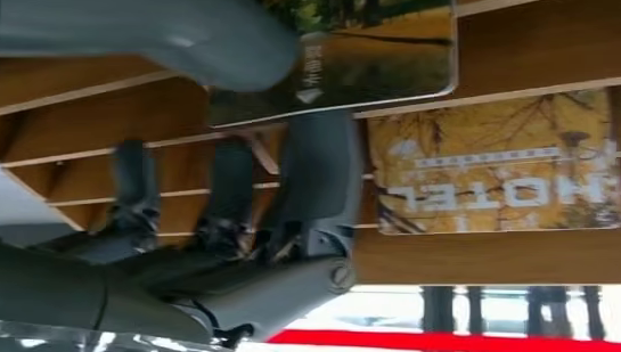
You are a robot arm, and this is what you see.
Operator: Where in the image can you see a card? It may not be in the frame, in which case answer "unknown".
Robot: <370, 27>
